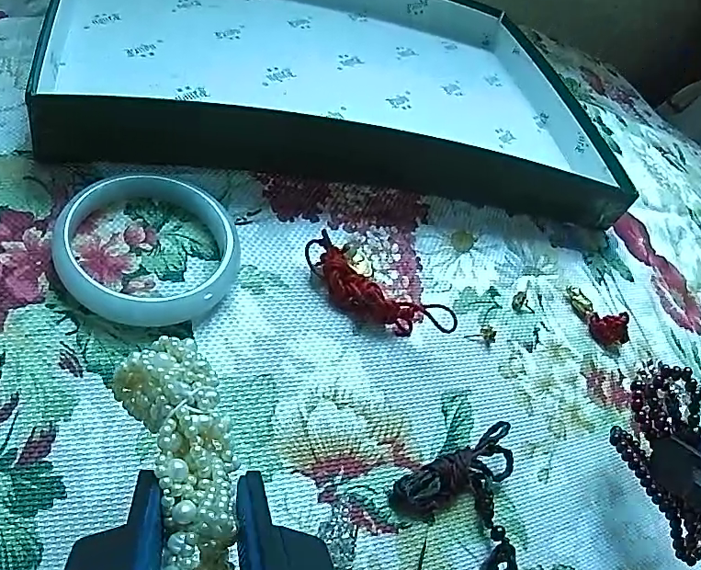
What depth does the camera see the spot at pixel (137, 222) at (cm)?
20.9 centimetres.
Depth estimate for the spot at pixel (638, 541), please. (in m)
0.215 metres.
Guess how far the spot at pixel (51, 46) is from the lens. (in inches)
8.9 inches.
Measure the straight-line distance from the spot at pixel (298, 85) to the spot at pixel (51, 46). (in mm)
134 millimetres.
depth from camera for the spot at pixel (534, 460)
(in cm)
21.6 centimetres.
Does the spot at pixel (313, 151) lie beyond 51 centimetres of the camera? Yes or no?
No.
